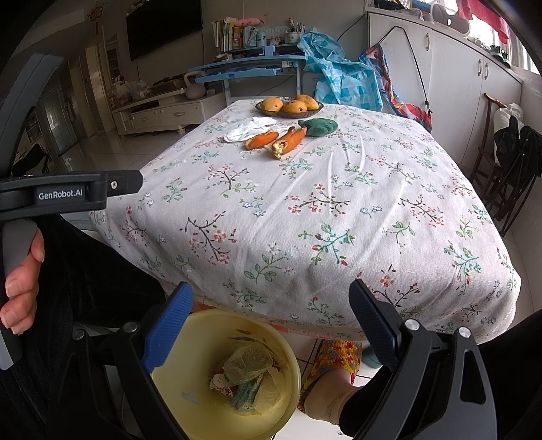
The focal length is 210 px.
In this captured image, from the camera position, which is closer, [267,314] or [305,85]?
[267,314]

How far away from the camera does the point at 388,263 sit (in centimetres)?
13.5

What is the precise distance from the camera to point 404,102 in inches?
35.45

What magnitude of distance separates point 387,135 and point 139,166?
5.172 ft

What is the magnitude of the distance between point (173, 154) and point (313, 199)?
233 millimetres

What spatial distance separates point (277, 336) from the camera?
0.257 m

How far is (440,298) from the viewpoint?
124mm

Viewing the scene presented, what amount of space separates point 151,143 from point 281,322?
2.025 m

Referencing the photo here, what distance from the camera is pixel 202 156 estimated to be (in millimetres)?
276

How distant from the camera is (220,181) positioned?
0.222 meters

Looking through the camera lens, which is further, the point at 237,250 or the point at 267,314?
the point at 267,314

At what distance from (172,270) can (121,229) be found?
0.089 m

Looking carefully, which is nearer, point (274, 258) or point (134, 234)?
point (274, 258)

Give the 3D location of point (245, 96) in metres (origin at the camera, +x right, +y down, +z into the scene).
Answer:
(-0.210, -1.054, 1.437)

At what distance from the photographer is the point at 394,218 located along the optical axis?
168mm

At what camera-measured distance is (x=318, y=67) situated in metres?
0.937

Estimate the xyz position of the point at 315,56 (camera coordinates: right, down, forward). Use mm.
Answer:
(278, -1062, 952)

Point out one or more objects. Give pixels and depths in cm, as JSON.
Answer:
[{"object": "yellow bin", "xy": [190, 382], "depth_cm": 30.1}, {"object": "crumpled plastic bag", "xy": [247, 361], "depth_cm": 33.3}, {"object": "patterned slipper", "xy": [334, 358], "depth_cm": 35.4}]
